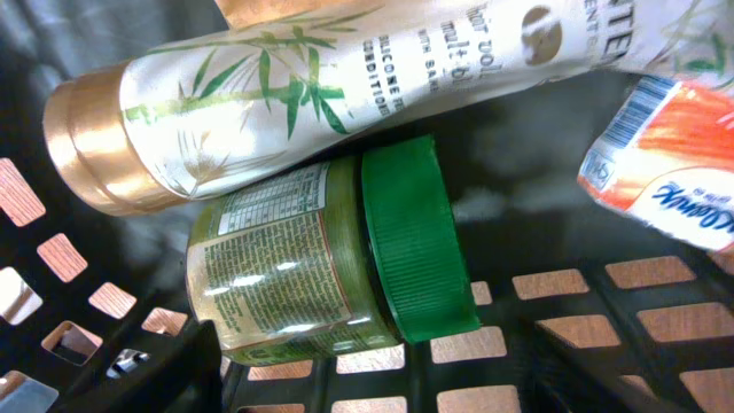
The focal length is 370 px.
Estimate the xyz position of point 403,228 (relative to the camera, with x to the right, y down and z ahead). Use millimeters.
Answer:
(9, 6, 98)

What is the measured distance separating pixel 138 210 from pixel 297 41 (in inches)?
2.80

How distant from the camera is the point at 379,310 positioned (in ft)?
0.331

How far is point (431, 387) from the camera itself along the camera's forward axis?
0.416 ft

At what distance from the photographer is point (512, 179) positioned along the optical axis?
14.9 centimetres

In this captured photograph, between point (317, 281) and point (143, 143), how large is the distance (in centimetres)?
5.9

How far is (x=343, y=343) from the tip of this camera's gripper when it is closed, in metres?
0.015

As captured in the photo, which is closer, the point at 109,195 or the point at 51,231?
the point at 109,195

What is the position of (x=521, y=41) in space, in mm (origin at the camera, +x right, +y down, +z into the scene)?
(34, -37, 82)

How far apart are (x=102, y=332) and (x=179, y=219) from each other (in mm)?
57

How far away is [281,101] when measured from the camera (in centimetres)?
9.1

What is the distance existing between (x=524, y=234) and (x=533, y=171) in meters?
0.028

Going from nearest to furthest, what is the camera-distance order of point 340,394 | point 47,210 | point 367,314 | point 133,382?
point 133,382 < point 367,314 < point 340,394 < point 47,210

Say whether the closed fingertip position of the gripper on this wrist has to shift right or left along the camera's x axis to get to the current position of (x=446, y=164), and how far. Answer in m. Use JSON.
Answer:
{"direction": "right", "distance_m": 0.032}

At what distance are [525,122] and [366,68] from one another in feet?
0.260

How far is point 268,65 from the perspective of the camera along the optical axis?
0.092m

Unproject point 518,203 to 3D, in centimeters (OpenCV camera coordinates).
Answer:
(6.2, -0.2, 15.4)

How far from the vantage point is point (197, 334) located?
84 mm

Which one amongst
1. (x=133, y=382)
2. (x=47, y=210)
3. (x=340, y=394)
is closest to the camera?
(x=133, y=382)

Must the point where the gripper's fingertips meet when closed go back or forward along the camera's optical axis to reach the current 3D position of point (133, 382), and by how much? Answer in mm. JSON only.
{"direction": "back", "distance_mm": 31}

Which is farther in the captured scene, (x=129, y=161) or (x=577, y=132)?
(x=577, y=132)

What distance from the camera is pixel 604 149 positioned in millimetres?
134

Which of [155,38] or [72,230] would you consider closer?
[155,38]

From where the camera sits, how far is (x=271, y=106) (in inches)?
3.62

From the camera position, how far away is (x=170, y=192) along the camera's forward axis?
0.107 m

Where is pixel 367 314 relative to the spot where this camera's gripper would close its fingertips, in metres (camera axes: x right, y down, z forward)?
(0.001, -0.005, 0.006)
